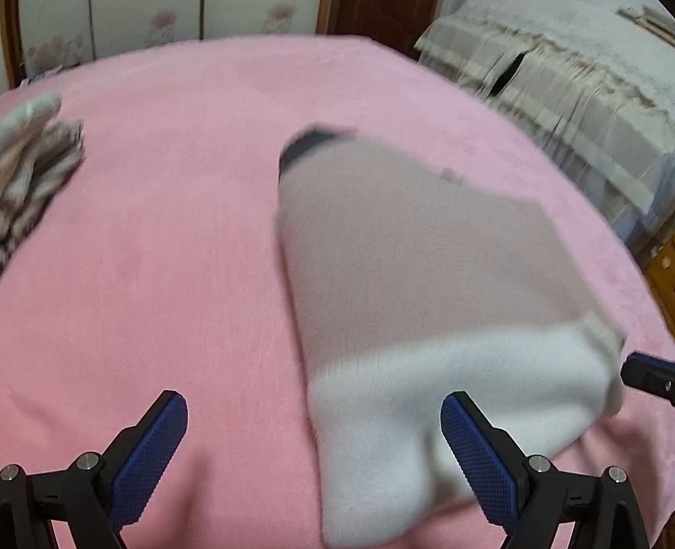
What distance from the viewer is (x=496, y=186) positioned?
0.366 meters

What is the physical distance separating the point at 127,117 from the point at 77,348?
425 mm

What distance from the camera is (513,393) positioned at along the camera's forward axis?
0.430ft

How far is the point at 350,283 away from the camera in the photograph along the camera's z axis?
15.5 centimetres

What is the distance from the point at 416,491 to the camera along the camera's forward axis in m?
0.107

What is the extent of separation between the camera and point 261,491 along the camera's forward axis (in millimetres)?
128

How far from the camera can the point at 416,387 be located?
122mm

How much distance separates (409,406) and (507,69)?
1.476 m

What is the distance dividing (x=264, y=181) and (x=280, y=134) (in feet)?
0.349

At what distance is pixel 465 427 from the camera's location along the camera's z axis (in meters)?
0.089

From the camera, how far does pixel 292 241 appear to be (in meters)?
0.187

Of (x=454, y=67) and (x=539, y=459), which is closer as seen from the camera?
(x=539, y=459)

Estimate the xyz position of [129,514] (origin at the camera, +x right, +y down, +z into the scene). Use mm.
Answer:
(-52, 60, 51)

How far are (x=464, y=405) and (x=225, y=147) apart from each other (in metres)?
0.341

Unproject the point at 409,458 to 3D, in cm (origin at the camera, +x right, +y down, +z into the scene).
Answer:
(3.1, 7.4, 11.5)

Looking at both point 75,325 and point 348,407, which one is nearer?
point 348,407

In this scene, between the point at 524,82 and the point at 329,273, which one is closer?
the point at 329,273

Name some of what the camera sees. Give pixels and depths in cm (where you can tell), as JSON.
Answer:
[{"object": "pink bed", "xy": [156, 276], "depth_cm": 20.3}, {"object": "pale cover", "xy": [583, 71]}]
